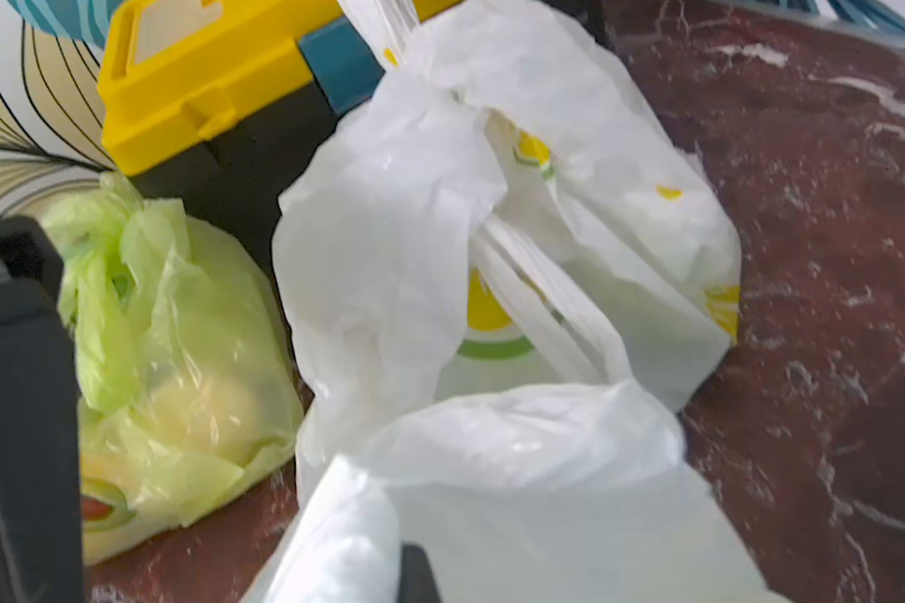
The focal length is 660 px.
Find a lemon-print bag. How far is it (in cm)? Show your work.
Position in the image: (508, 243)
Edge pixels: (281, 214), (700, 168)
Span in pixels = sqrt((700 - 281)**2 + (214 - 168)**2) = 422 px
Real span ~ 18.4 cm
Depth = focal length * real span / span in pixels = 660 * 18.4 / 422 = 28.8 cm
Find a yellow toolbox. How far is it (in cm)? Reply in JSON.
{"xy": [240, 63], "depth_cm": 42.0}
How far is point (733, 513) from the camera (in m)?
0.30
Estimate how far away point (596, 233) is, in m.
0.30
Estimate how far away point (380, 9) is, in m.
0.33
